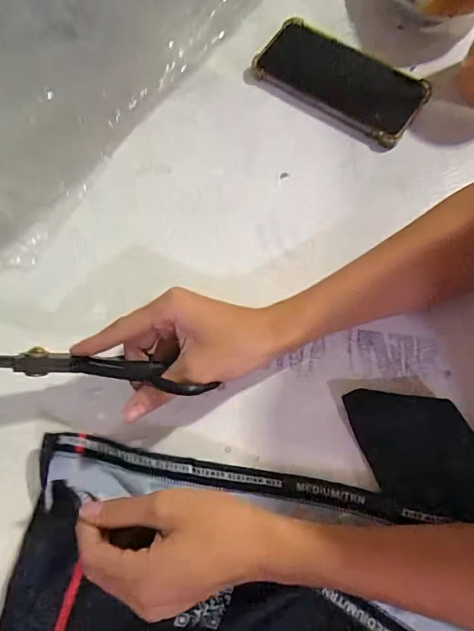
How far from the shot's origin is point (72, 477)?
336 mm

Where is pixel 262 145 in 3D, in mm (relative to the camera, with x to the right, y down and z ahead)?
(25, -165, 424)

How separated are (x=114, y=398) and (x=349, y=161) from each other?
30.0 cm

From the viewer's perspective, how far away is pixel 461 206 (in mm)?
341

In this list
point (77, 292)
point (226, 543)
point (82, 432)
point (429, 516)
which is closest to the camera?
point (226, 543)

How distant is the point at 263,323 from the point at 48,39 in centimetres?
35.5

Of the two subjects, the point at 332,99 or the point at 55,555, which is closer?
the point at 55,555

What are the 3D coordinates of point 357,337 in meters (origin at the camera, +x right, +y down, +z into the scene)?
(0.101, 0.018, 0.364)

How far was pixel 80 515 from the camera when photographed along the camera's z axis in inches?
11.50

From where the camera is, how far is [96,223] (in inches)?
15.68

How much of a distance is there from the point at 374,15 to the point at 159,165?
0.909 feet

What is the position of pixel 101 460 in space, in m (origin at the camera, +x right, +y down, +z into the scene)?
(-0.105, 0.113, 0.340)

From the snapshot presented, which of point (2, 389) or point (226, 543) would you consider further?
point (2, 389)

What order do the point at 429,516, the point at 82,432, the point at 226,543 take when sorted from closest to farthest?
the point at 226,543
the point at 429,516
the point at 82,432

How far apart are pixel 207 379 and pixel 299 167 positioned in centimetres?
22.9

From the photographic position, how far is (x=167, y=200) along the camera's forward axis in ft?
1.35

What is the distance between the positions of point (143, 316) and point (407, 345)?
0.22 meters

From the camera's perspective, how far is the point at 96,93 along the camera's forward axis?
0.42 m

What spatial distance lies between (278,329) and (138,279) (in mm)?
147

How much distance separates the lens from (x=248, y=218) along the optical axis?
0.41m

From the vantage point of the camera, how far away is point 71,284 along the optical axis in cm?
38.7

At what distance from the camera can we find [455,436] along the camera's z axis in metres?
0.33

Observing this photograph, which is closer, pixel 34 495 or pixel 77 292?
pixel 34 495
